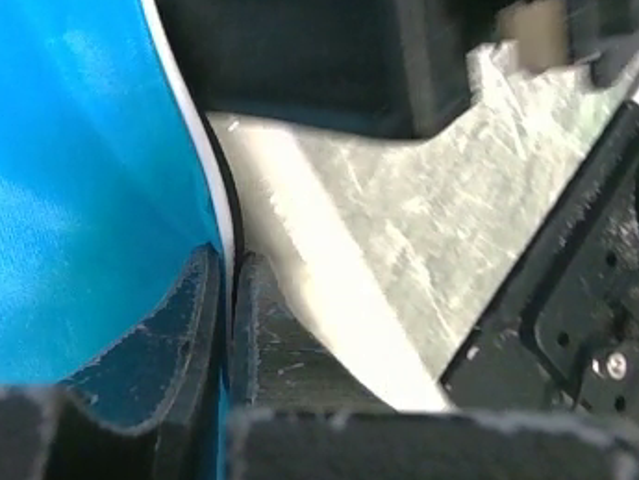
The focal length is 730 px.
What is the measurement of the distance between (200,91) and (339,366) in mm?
68

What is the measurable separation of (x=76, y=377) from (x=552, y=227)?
0.247 m

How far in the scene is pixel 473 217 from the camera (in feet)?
0.912

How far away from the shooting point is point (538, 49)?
95mm

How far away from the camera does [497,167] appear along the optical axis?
0.284 metres

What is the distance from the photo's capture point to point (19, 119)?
0.146 m

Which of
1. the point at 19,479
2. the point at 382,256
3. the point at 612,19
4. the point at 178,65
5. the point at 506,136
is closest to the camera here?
the point at 19,479

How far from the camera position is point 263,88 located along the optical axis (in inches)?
4.97

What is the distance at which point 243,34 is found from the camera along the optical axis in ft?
0.407

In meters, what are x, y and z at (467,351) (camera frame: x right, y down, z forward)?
(0.054, 0.040, 0.275)

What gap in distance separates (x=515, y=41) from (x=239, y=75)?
52mm

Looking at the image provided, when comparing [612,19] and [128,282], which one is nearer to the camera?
[612,19]

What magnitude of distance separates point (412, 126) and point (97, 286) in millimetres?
84

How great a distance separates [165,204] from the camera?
0.154m

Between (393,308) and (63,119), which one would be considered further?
(393,308)

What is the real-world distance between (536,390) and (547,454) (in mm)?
270

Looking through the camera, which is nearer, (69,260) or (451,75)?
(451,75)

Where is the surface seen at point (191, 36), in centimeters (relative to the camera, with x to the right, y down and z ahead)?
(-2.4, -3.8, 13.2)

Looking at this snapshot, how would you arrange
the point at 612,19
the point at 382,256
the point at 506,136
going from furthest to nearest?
1. the point at 506,136
2. the point at 382,256
3. the point at 612,19

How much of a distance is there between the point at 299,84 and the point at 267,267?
0.034 m

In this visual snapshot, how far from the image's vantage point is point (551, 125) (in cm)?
29.8

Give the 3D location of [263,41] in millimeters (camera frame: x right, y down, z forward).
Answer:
(-10, -34, 122)

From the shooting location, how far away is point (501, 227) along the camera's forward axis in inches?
11.21
